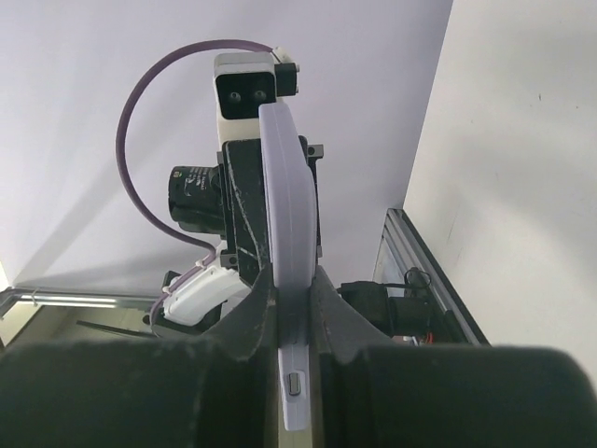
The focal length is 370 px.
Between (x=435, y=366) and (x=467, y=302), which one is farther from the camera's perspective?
(x=467, y=302)

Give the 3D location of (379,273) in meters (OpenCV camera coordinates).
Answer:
(0.193, 0.109, 0.881)

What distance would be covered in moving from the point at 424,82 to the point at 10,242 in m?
0.981

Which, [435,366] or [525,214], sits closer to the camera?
[435,366]

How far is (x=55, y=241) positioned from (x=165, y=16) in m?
0.565

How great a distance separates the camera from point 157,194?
2.586 ft

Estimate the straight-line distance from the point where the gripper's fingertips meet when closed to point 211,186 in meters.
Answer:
0.206

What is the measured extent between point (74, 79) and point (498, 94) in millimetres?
712

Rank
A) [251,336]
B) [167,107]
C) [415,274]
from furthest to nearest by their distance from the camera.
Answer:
[167,107], [415,274], [251,336]

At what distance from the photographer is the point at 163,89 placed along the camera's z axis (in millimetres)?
678

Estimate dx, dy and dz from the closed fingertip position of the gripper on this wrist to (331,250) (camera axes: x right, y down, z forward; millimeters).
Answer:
(80, 36, 747)

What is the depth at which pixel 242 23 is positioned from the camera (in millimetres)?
643

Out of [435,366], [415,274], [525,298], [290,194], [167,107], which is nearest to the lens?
[435,366]

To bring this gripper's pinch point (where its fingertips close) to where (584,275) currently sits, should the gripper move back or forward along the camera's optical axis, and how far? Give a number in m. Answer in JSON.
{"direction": "forward", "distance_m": 0.156}

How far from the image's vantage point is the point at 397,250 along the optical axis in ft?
2.471

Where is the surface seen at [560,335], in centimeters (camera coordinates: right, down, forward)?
(23.6, 9.6, 32.6)

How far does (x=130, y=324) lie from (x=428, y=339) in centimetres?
71.2

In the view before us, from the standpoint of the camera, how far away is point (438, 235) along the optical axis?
58.2 cm

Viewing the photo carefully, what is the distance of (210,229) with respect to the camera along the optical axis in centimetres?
35.5

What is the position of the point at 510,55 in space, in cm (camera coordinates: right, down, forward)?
(24.8, -20.4, 42.3)

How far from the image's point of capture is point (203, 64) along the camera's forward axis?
2.174ft

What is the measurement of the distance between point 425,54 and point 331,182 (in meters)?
0.307

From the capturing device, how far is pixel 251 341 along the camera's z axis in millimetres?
75

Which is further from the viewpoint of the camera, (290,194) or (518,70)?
(518,70)

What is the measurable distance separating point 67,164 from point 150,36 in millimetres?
320

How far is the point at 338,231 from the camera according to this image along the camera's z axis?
2.849ft

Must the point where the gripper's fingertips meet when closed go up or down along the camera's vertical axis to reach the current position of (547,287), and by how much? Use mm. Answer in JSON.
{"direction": "down", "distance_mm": 38}
